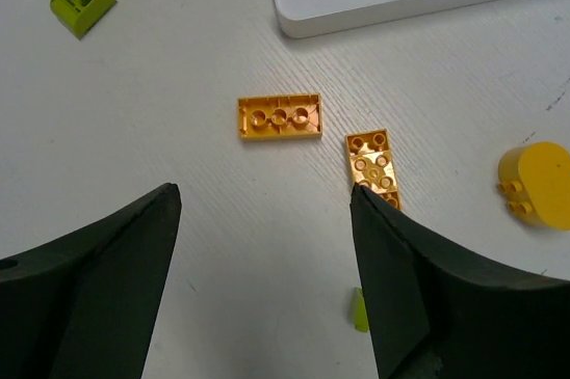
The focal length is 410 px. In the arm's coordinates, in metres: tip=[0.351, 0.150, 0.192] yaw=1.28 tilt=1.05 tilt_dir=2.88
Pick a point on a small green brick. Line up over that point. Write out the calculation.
Small green brick: at (81, 0)
Going straight down, the gripper lands at: (286, 206)
Offset right in the picture: about -0.169 m
Offset up in the picture: about 0.168 m
Picture right, in the arm's axes = (cos(yaw), sin(yaw)) = (cos(1.28), sin(1.28)) = (0.287, 0.958)
Picture up, in the arm's axes = (-sin(yaw), cos(yaw)) = (-0.958, 0.287)
Move = offset right * picture right + offset up * picture up = -0.169 * (0.287, 0.958) + 0.168 * (-0.958, 0.287) = (-0.209, -0.114) m
Goal = tip + move = (0.351, 0.150) + (-0.209, -0.114) = (0.142, 0.036) m
Distance to move = sqrt((-0.209)^2 + (-0.114)^2) = 0.238 m
Lined up already (within 0.02 m)? 0.238 >= 0.02, so no
